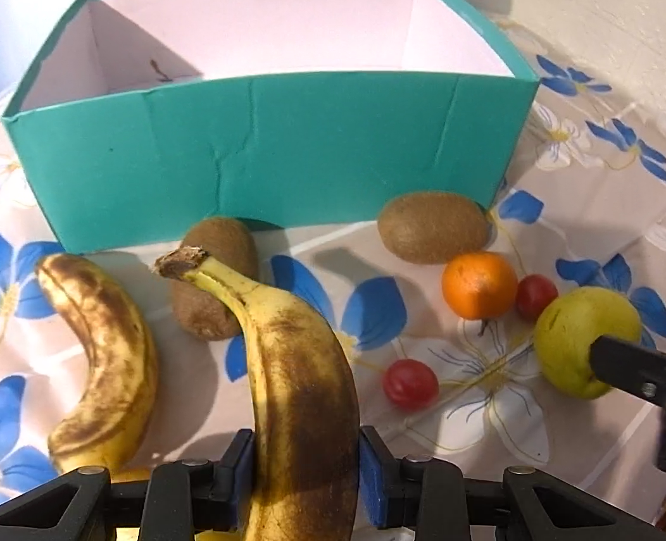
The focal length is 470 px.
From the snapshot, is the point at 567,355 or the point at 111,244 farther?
the point at 111,244

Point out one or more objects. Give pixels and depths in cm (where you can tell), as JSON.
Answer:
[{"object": "green pear", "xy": [583, 341]}, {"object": "brown-spotted banana", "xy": [295, 376], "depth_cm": 13.5}, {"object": "teal box", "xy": [269, 161], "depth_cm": 24.7}]

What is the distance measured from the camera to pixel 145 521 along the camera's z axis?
0.07 metres

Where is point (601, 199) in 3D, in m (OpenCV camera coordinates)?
(0.224, -0.064, 0.349)

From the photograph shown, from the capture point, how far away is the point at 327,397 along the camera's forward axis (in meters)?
0.13

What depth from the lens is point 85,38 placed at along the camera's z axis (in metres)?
0.31

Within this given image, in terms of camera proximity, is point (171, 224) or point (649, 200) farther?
point (649, 200)

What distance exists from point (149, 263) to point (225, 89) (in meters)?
0.12

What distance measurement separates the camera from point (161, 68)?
389mm

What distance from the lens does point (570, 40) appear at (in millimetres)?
512

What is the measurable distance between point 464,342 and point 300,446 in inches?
6.16

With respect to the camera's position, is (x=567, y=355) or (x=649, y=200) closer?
(x=567, y=355)

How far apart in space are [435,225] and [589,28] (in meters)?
0.45

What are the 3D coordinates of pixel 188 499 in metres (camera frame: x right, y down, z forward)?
(-0.027, 0.042, 0.077)

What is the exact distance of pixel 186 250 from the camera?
168 millimetres

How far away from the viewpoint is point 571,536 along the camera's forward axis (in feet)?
0.20

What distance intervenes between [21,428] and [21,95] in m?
0.18

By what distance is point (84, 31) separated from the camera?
1.011ft
